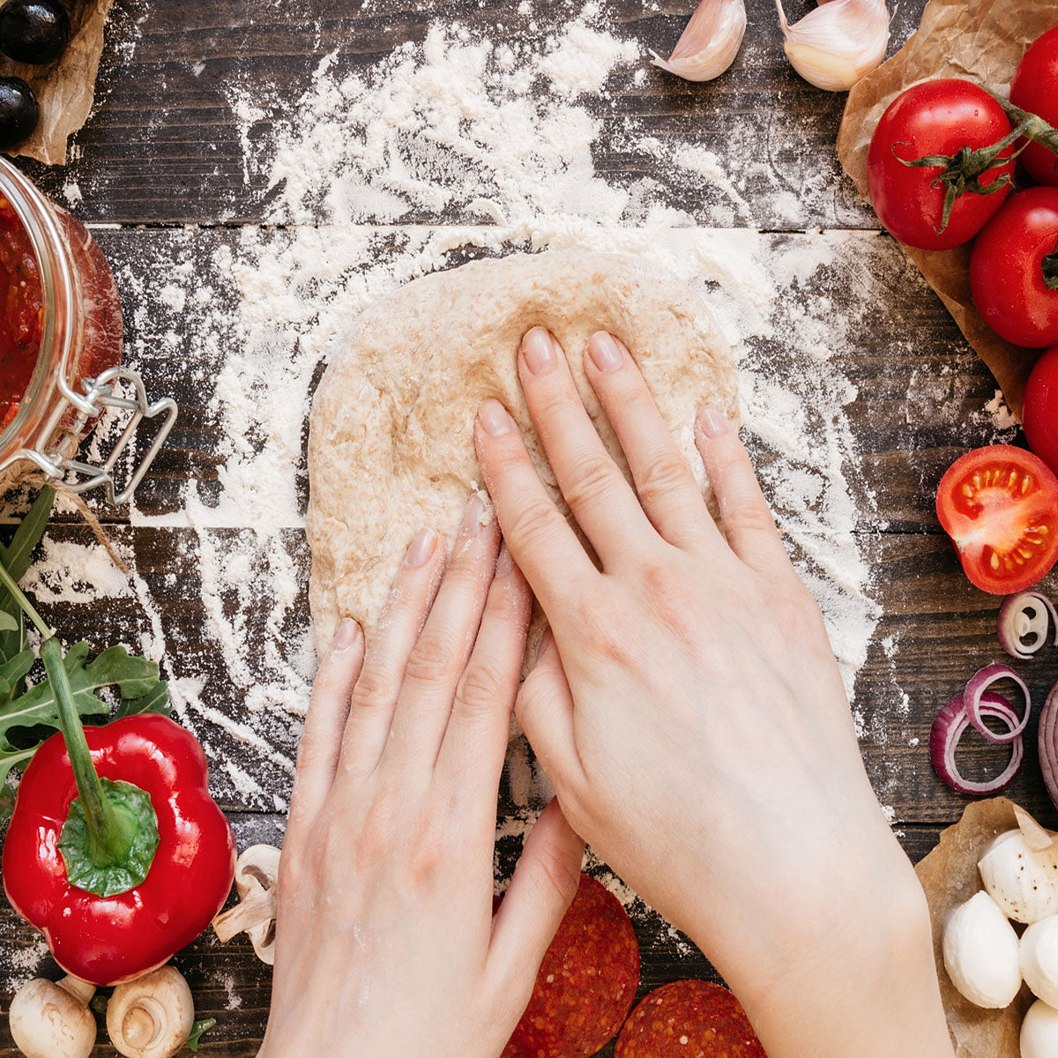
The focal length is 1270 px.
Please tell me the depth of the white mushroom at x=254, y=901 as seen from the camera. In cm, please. 43.0 cm.
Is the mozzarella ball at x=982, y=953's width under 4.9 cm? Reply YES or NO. YES.
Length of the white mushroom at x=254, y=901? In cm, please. 3.8 cm.
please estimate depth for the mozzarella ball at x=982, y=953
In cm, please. 43.5 cm.
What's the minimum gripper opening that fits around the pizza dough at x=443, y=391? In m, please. 0.145 m.
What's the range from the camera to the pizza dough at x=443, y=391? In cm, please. 42.1 cm.
